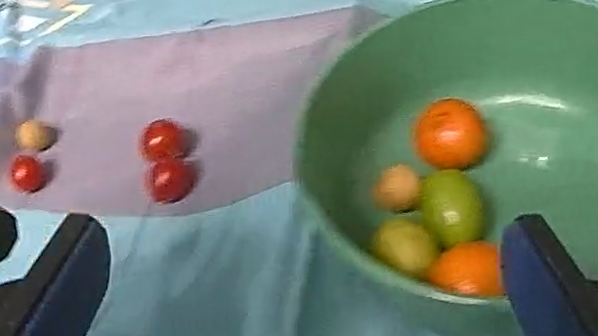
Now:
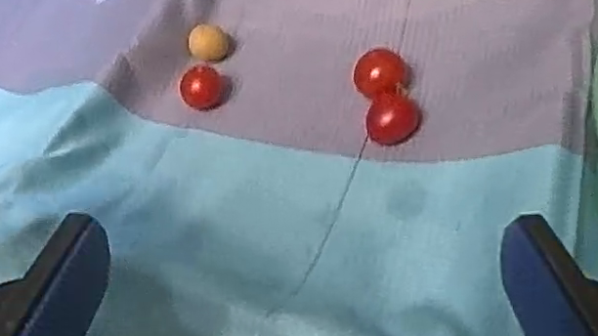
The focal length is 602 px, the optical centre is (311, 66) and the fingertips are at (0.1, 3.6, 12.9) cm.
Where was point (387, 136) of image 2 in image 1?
[167, 194]
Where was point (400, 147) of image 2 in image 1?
[180, 202]
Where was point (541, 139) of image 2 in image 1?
[285, 177]
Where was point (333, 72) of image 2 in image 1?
[131, 146]
